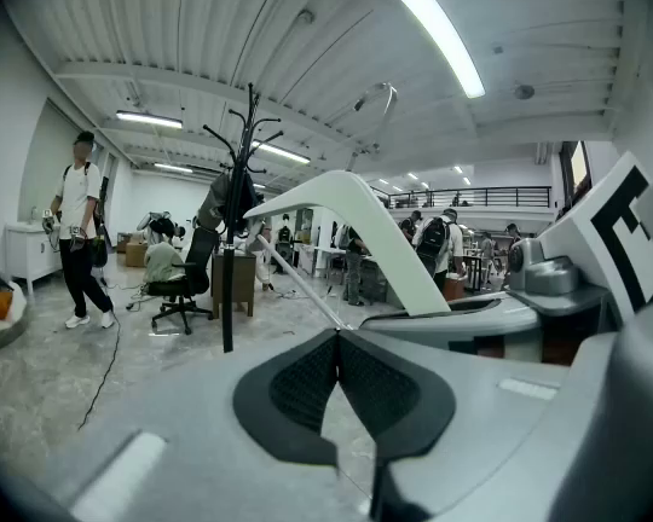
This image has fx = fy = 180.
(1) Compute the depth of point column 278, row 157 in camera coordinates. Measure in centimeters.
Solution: 389.5 cm
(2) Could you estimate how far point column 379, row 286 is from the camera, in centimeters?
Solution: 339.0 cm
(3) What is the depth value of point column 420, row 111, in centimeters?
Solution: 177.4 cm
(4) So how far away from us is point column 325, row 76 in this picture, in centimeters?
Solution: 151.9 cm
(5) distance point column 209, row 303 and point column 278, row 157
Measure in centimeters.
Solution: 348.7 cm
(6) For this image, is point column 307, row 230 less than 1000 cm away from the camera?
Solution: yes
